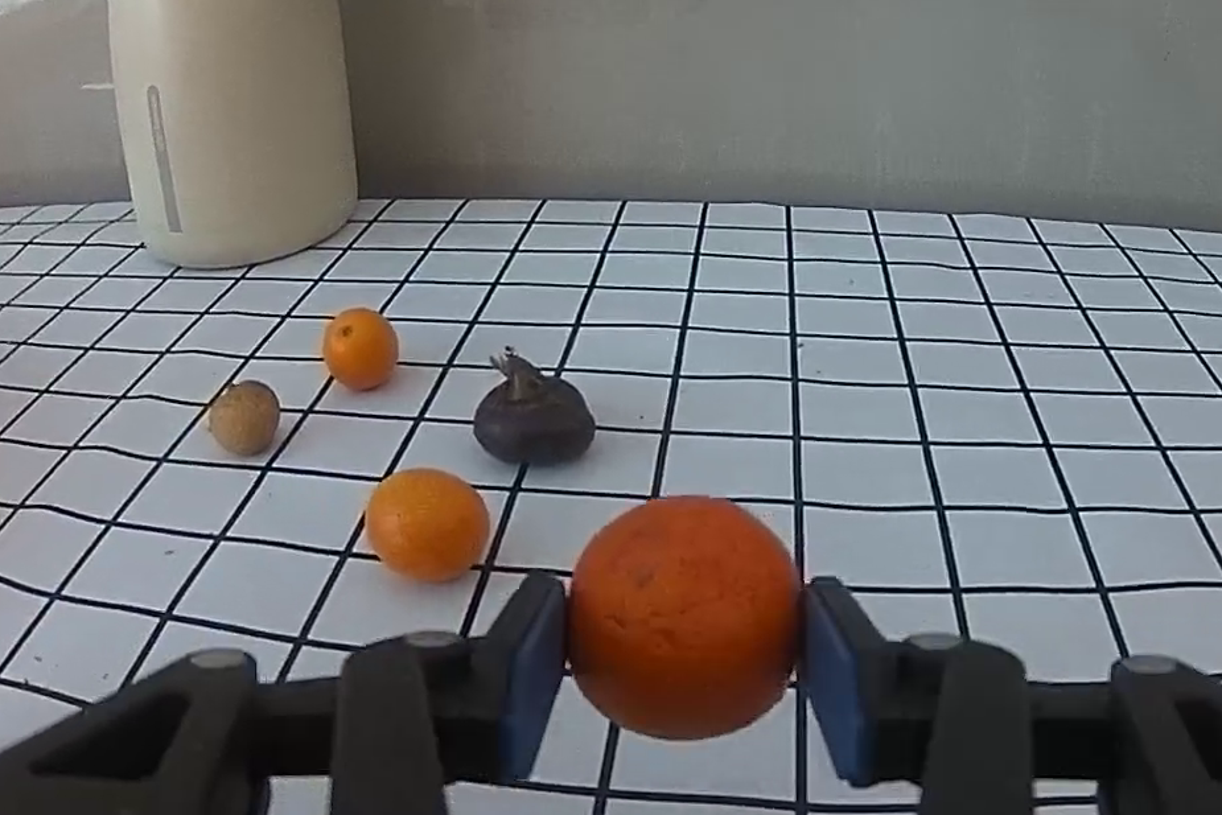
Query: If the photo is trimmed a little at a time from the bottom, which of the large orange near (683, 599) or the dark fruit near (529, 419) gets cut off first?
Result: the large orange
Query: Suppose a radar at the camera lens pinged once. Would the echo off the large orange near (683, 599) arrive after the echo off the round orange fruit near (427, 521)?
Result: no
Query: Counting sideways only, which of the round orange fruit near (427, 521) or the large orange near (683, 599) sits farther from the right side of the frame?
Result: the round orange fruit
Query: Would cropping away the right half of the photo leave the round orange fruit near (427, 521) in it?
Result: yes
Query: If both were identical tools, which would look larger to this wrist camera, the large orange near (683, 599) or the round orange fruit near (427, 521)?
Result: the large orange
